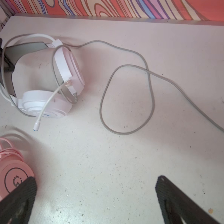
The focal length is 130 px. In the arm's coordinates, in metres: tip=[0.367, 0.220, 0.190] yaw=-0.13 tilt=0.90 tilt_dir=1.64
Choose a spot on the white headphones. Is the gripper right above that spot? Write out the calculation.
White headphones: pixel (44, 104)
Going straight down, the gripper lands at: (116, 174)
Error right in the image ≈ -0.123 m
Error up in the image ≈ 0.118 m
Image right, in the arm's axes = (cos(yaw), sin(yaw)) = (cos(-0.13), sin(-0.13)) = (0.992, -0.130)
Image up, in the arm's axes = (-sin(yaw), cos(yaw)) = (0.130, 0.992)
Move = error right * image right + error up * image up = -0.123 * (0.992, -0.130) + 0.118 * (0.130, 0.992) = (-0.107, 0.133) m
Target = tip + move = (0.367, 0.220) + (-0.107, 0.133) = (0.260, 0.353) m
Length of the move = sqrt((-0.107)^2 + 0.133^2) = 0.171 m
Lined up (within 0.02 m)? 0.171 >= 0.02, so no
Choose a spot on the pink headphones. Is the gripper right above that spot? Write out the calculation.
Pink headphones: pixel (1, 178)
Going straight down, the gripper lands at: (116, 174)
Error right in the image ≈ -0.194 m
Error up in the image ≈ -0.003 m
Image right, in the arm's axes = (cos(yaw), sin(yaw)) = (cos(-0.13), sin(-0.13)) = (0.992, -0.130)
Image up, in the arm's axes = (-sin(yaw), cos(yaw)) = (0.130, 0.992)
Move = error right * image right + error up * image up = -0.194 * (0.992, -0.130) + (-0.003) * (0.130, 0.992) = (-0.193, 0.022) m
Target = tip + move = (0.367, 0.220) + (-0.193, 0.022) = (0.174, 0.242) m
Length of the move = sqrt((-0.193)^2 + 0.022^2) = 0.194 m
Lined up (within 0.02 m)? 0.194 >= 0.02, so no
